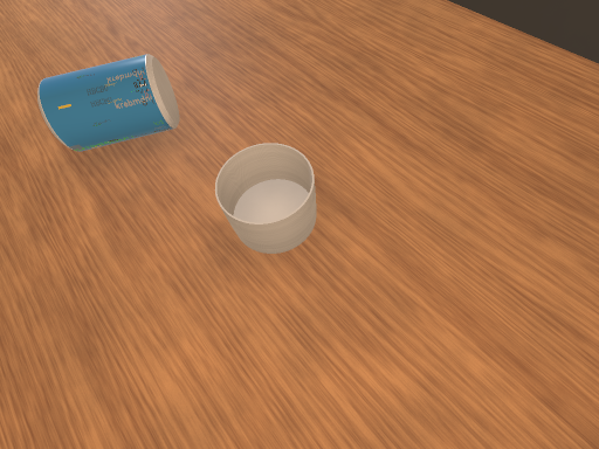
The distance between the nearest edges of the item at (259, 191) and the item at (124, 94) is 107 mm.
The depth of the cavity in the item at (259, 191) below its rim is 47 mm.
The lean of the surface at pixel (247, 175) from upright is 1 degree.
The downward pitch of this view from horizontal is 60 degrees.
